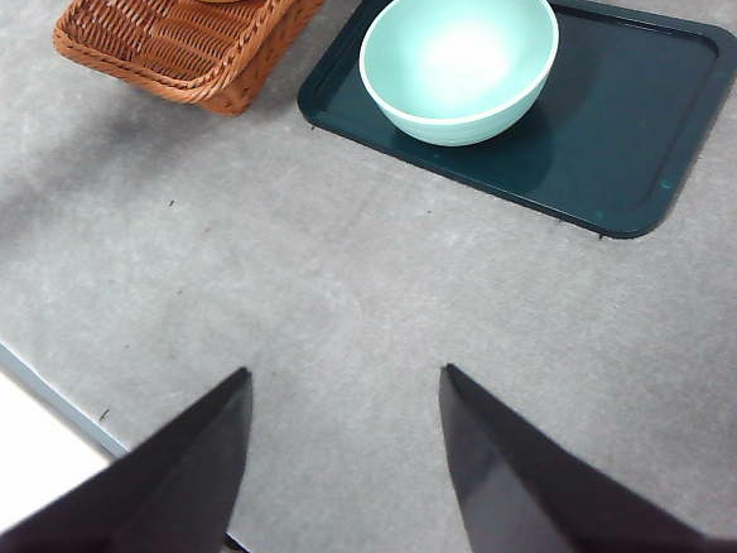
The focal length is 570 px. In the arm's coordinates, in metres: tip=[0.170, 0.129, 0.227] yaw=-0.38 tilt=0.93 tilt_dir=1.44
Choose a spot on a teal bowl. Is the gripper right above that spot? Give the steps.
Teal bowl: pixel (457, 54)
Going straight down, the gripper lands at: (467, 497)
Error right in the image: about 0.025 m
Error up in the image: about 0.283 m
Image right, in the arm's axes = (cos(yaw), sin(yaw)) = (cos(-0.38), sin(-0.38)) = (0.929, -0.371)
Image up, in the arm's axes = (-sin(yaw), cos(yaw)) = (0.371, 0.929)
Move = error right * image right + error up * image up = 0.025 * (0.929, -0.371) + 0.283 * (0.371, 0.929) = (0.128, 0.254) m
Goal = tip + move = (0.170, 0.129) + (0.128, 0.254) = (0.298, 0.383) m
Distance to move = sqrt(0.128^2 + 0.254^2) = 0.284 m
Lined up (within 0.02 m)? 0.284 >= 0.02, so no
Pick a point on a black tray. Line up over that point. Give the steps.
Black tray: pixel (598, 158)
Going straight down, the gripper lands at: (467, 497)
Error right in the image: about 0.100 m
Error up in the image: about 0.191 m
Image right, in the arm's axes = (cos(yaw), sin(yaw)) = (cos(-0.38), sin(-0.38)) = (0.929, -0.371)
Image up, in the arm's axes = (-sin(yaw), cos(yaw)) = (0.371, 0.929)
Move = error right * image right + error up * image up = 0.100 * (0.929, -0.371) + 0.191 * (0.371, 0.929) = (0.164, 0.140) m
Goal = tip + move = (0.170, 0.129) + (0.164, 0.140) = (0.334, 0.269) m
Distance to move = sqrt(0.164^2 + 0.140^2) = 0.216 m
Already lined up (within 0.02 m)? 0.216 >= 0.02, so no
